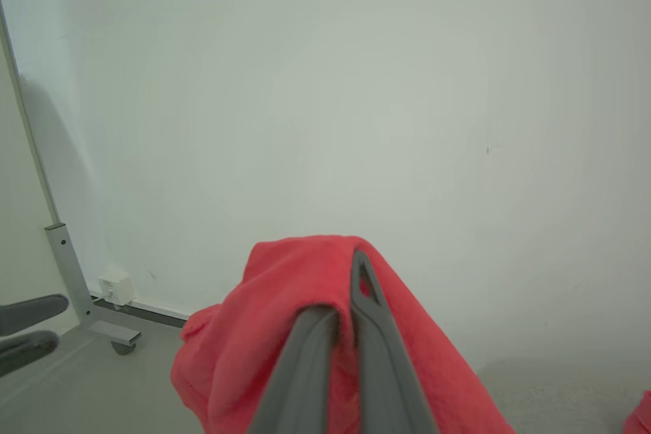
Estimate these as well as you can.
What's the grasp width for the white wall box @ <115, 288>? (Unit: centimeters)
around 9.7 centimeters
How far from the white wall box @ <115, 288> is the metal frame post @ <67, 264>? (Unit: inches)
around 6.7 inches
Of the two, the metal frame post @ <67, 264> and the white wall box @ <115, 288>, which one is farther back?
the white wall box
